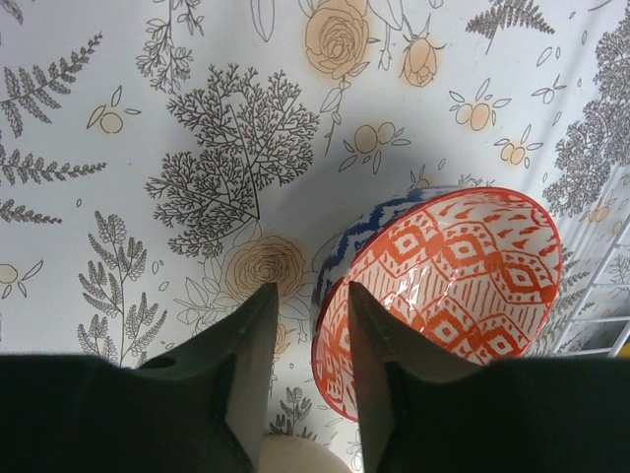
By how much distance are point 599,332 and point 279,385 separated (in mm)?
276

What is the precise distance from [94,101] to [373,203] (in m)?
0.12

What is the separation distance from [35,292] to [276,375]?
0.409 ft

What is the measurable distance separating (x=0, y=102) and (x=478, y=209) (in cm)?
18.5

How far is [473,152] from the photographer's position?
0.20 metres

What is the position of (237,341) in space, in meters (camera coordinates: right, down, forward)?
(-0.018, 0.023, 0.088)

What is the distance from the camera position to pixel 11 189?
13.7 cm

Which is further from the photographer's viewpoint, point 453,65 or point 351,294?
point 453,65

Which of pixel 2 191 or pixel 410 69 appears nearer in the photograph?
pixel 2 191

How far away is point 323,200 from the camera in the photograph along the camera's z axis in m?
0.18

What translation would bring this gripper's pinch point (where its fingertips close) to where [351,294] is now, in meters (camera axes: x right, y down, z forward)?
(0.014, -0.001, -0.018)

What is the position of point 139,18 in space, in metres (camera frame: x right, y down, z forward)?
(-0.058, -0.074, 0.127)

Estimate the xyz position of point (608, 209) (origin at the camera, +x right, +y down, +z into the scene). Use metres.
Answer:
(0.193, -0.021, 0.251)

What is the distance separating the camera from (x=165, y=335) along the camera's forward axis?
18.4 centimetres

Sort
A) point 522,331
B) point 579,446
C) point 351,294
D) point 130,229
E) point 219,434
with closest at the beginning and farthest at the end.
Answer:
point 579,446
point 219,434
point 351,294
point 130,229
point 522,331

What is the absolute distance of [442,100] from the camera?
0.579ft

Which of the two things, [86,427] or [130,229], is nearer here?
[86,427]

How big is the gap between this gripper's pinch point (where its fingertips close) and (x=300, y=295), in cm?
5.2

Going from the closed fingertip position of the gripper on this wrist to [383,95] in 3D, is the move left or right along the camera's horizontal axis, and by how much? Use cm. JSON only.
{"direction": "right", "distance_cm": 3.1}

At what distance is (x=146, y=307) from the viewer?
175 millimetres

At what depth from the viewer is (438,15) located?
159 mm

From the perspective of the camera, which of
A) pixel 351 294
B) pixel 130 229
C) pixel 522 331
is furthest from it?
pixel 522 331

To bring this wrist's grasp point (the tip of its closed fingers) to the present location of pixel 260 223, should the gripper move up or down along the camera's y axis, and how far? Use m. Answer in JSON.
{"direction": "up", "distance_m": 0.027}

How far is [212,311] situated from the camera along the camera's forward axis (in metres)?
0.19

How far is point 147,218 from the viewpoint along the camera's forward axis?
15.7cm

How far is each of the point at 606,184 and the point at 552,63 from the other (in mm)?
100

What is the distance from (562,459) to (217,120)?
5.79 inches
